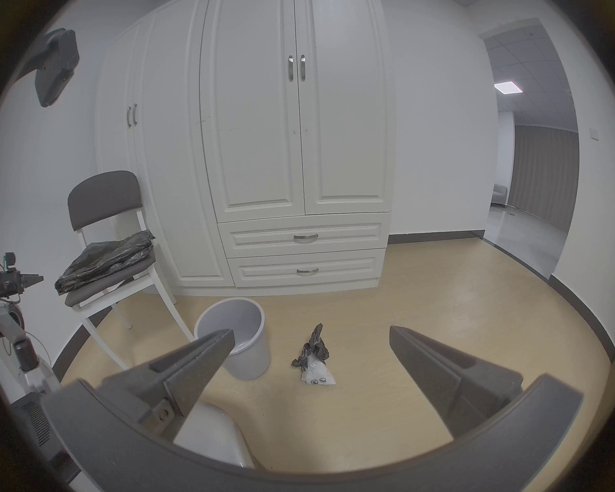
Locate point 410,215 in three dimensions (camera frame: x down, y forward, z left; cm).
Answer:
(-26.2, 131.6, -89.4)

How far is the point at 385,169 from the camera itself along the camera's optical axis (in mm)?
640

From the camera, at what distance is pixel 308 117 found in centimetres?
54.3

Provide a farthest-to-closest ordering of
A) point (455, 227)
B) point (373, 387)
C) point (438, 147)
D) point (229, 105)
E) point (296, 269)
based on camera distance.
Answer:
point (455, 227) > point (438, 147) > point (296, 269) > point (229, 105) > point (373, 387)

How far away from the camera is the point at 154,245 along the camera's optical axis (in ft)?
2.384

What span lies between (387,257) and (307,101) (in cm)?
112.7

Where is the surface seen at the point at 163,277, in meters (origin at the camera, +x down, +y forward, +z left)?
(0.177, 0.765, 0.814)

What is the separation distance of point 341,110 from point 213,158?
53.6cm

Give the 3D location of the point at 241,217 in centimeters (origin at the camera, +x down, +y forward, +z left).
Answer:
(-12.6, 70.2, 28.5)

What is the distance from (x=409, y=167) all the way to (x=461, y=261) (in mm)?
871

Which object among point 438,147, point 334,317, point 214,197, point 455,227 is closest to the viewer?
point 214,197

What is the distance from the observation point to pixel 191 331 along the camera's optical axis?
2.194ft

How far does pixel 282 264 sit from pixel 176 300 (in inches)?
28.95

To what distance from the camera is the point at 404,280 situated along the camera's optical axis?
0.958 m

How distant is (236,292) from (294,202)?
0.595 m

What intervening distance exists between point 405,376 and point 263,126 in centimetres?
106.0

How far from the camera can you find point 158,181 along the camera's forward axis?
0.594 meters

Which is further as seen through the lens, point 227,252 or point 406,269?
point 406,269

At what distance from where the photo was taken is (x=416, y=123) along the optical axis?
973mm

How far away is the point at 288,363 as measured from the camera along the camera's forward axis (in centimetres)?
55.8

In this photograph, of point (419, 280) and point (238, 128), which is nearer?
point (238, 128)

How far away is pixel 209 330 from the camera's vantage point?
49.5 cm

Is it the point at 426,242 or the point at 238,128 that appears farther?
the point at 426,242
